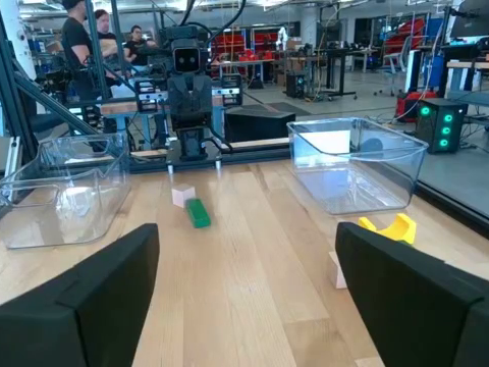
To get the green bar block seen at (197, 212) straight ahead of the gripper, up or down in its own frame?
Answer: Down.
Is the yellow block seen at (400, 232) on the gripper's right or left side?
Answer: Right.
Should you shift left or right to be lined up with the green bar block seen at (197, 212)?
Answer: Left.
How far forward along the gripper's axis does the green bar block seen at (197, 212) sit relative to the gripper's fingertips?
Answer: About 36.4 cm.
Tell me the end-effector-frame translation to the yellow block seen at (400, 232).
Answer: 21.2 cm right, 14.6 cm down, 26.1 cm forward.
